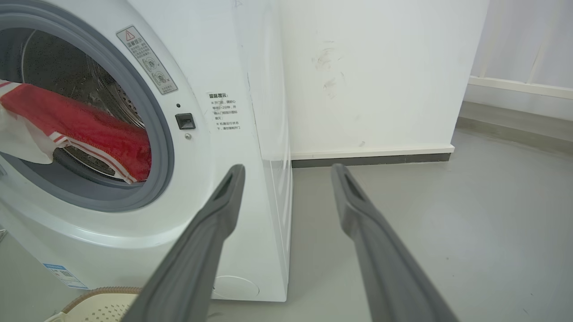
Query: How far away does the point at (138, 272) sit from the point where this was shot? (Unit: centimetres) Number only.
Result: 48.0
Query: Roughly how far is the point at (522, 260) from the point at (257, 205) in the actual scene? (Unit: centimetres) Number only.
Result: 74.3
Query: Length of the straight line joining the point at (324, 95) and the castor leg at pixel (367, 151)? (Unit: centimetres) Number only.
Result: castor leg not visible
